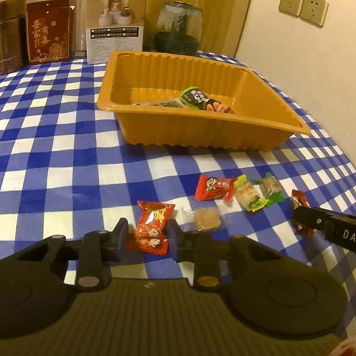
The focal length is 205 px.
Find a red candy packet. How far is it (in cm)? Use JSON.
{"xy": [151, 227], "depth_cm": 15.1}
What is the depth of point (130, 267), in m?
0.147
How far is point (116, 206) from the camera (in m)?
0.184
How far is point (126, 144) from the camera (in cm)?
24.2
